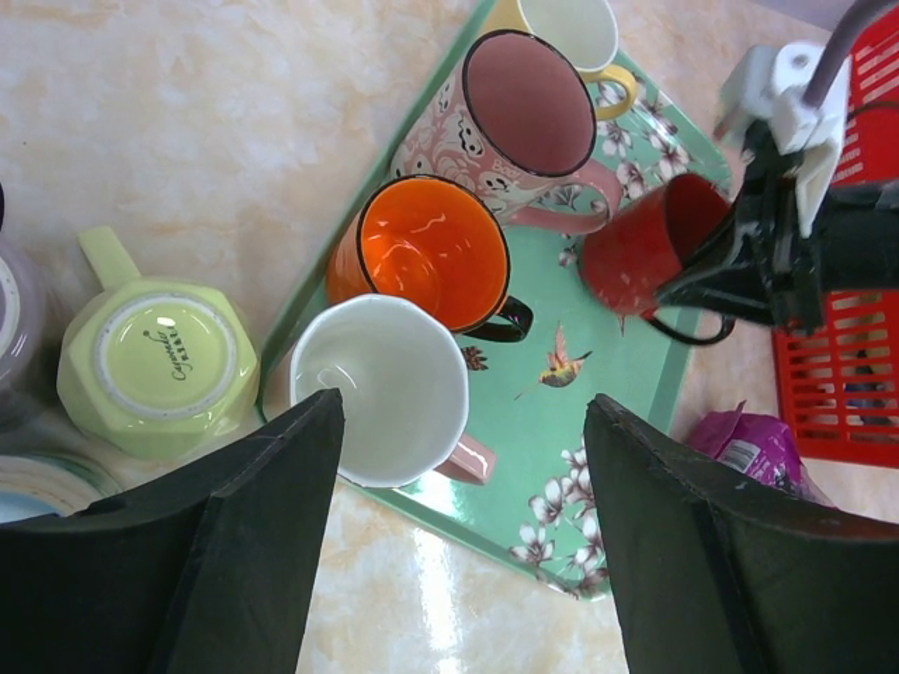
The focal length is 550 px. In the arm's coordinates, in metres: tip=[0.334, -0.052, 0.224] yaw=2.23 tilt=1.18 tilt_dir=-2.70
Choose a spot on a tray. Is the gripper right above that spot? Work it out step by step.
Tray: pixel (528, 520)
Going straight down, the gripper lands at: (302, 448)
Gap right in the image ~ 0.162 m
Gap up in the image ~ -0.046 m
Image right, in the arm's axes = (cos(yaw), sin(yaw)) = (cos(2.23), sin(2.23)) = (-0.612, 0.790)
Image up, in the arm's axes = (-sin(yaw), cos(yaw)) = (-0.790, -0.612)
Move = gap right * image right + gap up * image up = 0.162 * (-0.612, 0.790) + (-0.046) * (-0.790, -0.612) = (-0.063, 0.156) m
Goal = tip + move = (0.334, -0.052) + (-0.063, 0.156) = (0.271, 0.104) m
Distance to move = sqrt((-0.063)**2 + 0.156**2) = 0.168 m
Lined up (within 0.02 m)? 0.168 >= 0.02, so no
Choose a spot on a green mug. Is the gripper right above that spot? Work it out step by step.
Green mug: pixel (158, 379)
Going straight down, the gripper lands at: (302, 448)
Gap right in the image ~ -0.077 m
Gap up in the image ~ 0.017 m
Image right, in the arm's axes = (cos(yaw), sin(yaw)) = (cos(2.23), sin(2.23)) = (-0.612, 0.790)
Image up, in the arm's axes = (-sin(yaw), cos(yaw)) = (-0.790, -0.612)
Move = gap right * image right + gap up * image up = -0.077 * (-0.612, 0.790) + 0.017 * (-0.790, -0.612) = (0.034, -0.071) m
Goal = tip + move = (0.334, -0.052) + (0.034, -0.071) = (0.368, -0.123) m
Distance to move = sqrt(0.034**2 + (-0.071)**2) = 0.079 m
Lined up (within 0.02 m)? 0.079 >= 0.02, so no
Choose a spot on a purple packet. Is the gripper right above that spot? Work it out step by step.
Purple packet: pixel (753, 443)
Going straight down, the gripper lands at: (302, 448)
Gap right in the image ~ 0.329 m
Gap up in the image ~ 0.008 m
Image right, in the arm's axes = (cos(yaw), sin(yaw)) = (cos(2.23), sin(2.23)) = (-0.612, 0.790)
Image up, in the arm's axes = (-sin(yaw), cos(yaw)) = (-0.790, -0.612)
Move = gap right * image right + gap up * image up = 0.329 * (-0.612, 0.790) + 0.008 * (-0.790, -0.612) = (-0.208, 0.255) m
Goal = tip + move = (0.334, -0.052) + (-0.208, 0.255) = (0.126, 0.203) m
Distance to move = sqrt((-0.208)**2 + 0.255**2) = 0.329 m
Lined up (within 0.02 m)? 0.329 >= 0.02, so no
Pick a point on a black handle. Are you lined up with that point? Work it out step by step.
Black handle: pixel (516, 312)
Going straight down, the gripper lands at: (302, 448)
Gap right in the image ~ 0.102 m
Gap up in the image ~ 0.076 m
Image right, in the arm's axes = (cos(yaw), sin(yaw)) = (cos(2.23), sin(2.23)) = (-0.612, 0.790)
Image up, in the arm's axes = (-sin(yaw), cos(yaw)) = (-0.790, -0.612)
Move = gap right * image right + gap up * image up = 0.102 * (-0.612, 0.790) + 0.076 * (-0.790, -0.612) = (-0.122, 0.034) m
Goal = tip + move = (0.334, -0.052) + (-0.122, 0.034) = (0.212, -0.018) m
Distance to move = sqrt((-0.122)**2 + 0.034**2) = 0.127 m
Lined up (within 0.02 m)? 0.127 >= 0.02, so no
